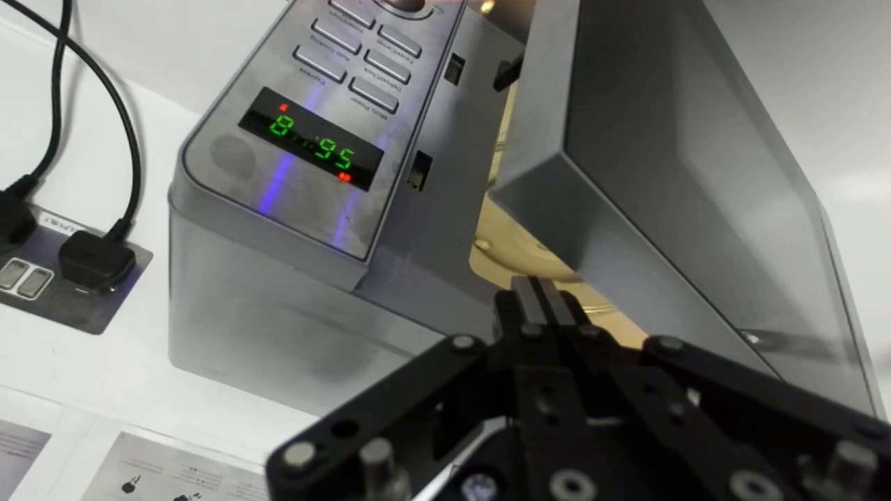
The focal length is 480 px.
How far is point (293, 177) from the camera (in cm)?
18.4
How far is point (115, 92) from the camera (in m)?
0.44
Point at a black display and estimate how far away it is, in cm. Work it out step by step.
Pixel: (276, 119)
Endpoints: (251, 105), (375, 172)
Size in pixels = √((375 - 251)² + (172 - 105)²) = 141 px
True size ≈ 5.5 cm
Distance from the camera = focal length · true size / size in pixels = 480 · 5.5 / 141 = 18.7 cm
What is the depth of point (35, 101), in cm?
43.8
